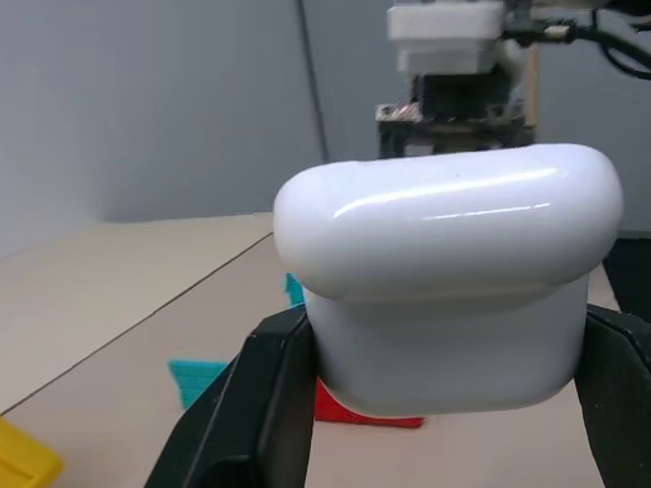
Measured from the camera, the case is 2.8in away.
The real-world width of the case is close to 1.8in.
